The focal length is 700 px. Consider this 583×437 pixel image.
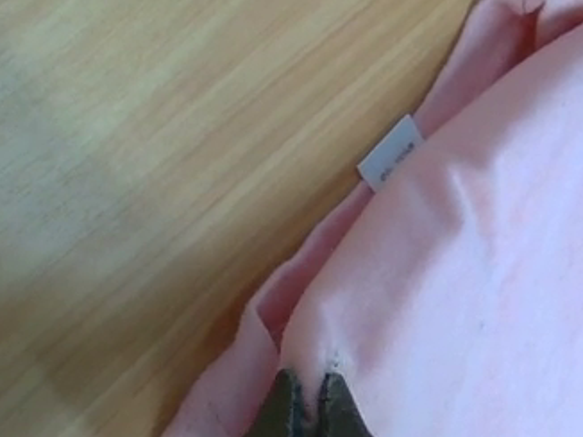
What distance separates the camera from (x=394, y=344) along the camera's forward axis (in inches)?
6.52

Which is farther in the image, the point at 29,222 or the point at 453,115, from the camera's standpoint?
the point at 453,115

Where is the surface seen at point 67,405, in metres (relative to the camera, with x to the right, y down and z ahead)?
(-0.046, 0.039, 0.142)

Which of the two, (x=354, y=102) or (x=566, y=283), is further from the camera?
(x=566, y=283)

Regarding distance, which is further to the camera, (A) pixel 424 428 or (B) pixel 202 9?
(A) pixel 424 428

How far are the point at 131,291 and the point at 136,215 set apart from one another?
0.053 ft

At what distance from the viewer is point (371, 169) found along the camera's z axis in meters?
0.198

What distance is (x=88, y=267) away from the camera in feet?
0.463

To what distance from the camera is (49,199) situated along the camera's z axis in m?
0.133

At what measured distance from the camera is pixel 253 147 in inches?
6.58

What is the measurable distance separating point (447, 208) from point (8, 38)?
0.109m

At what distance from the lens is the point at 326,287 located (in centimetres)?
16.1

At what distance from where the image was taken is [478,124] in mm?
198

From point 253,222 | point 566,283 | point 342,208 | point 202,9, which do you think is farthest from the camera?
point 566,283

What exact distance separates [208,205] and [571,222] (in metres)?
0.136

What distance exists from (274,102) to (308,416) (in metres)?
0.077

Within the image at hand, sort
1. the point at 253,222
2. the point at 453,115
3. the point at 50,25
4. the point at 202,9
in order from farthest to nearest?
the point at 453,115, the point at 253,222, the point at 202,9, the point at 50,25

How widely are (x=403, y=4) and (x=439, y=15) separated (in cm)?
1.8

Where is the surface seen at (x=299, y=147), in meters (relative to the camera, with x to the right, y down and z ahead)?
(0.002, -0.017, 0.178)

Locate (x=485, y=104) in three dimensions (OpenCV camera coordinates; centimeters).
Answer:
(5.6, -3.2, 20.5)

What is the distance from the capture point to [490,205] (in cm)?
19.0

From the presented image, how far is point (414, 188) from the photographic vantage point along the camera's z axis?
0.183 metres

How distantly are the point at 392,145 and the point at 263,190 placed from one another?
0.049m
